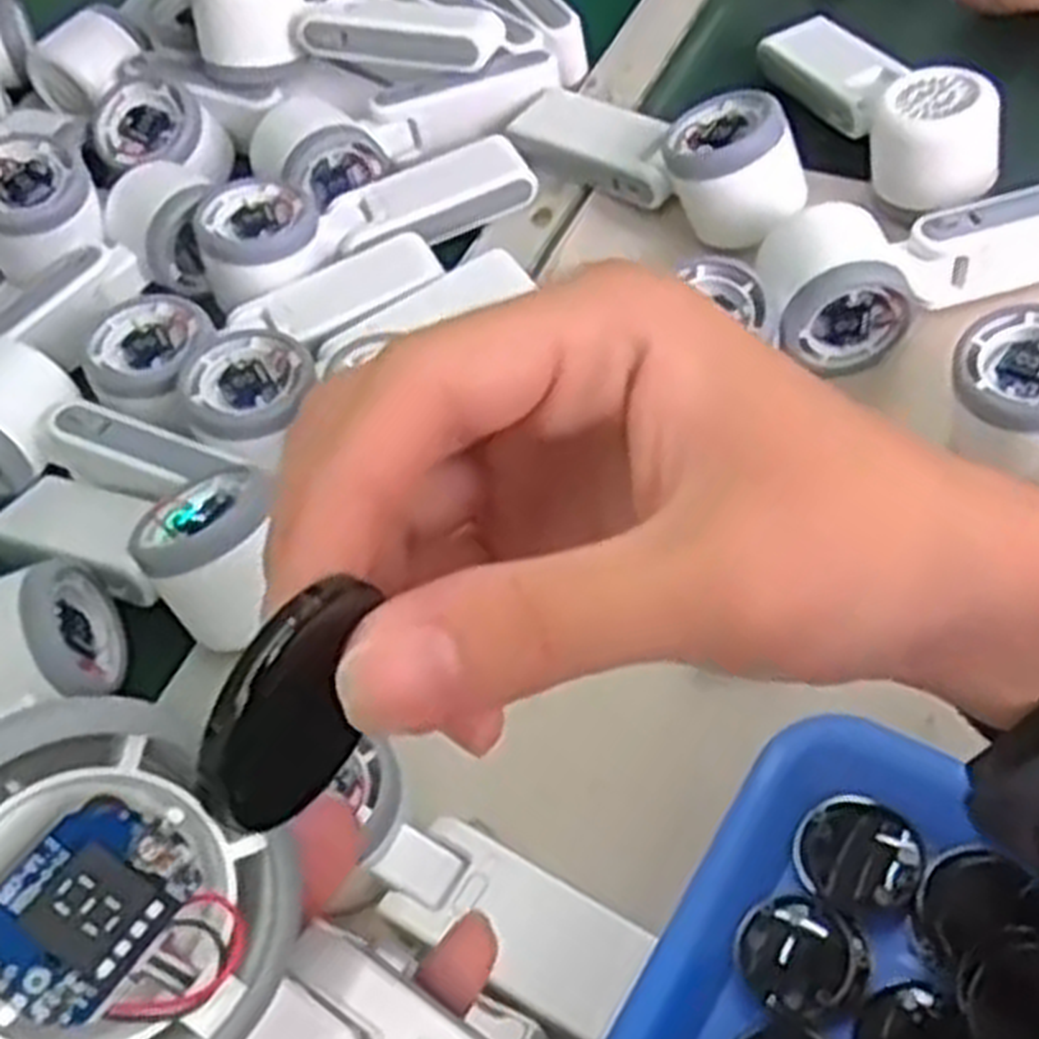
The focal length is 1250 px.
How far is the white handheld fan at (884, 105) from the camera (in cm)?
61.8
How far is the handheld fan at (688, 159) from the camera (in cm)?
62.2
